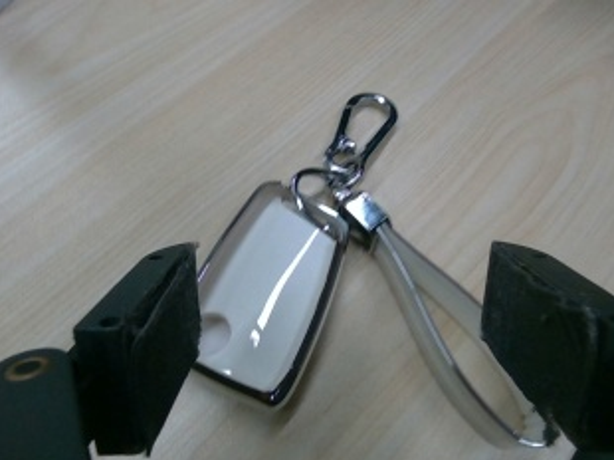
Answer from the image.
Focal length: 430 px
Question: Measured from the camera, what are the coordinates of the white key fob along x right, y down, z forward? Please use inches.
Answer: (-0.5, 0.3, 5.4)

Question: What would the coordinates of the carabiner clip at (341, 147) be in the camera's reference frame (x right, y down, z forward), in inches?
Answer: (0.5, -1.4, 6.5)

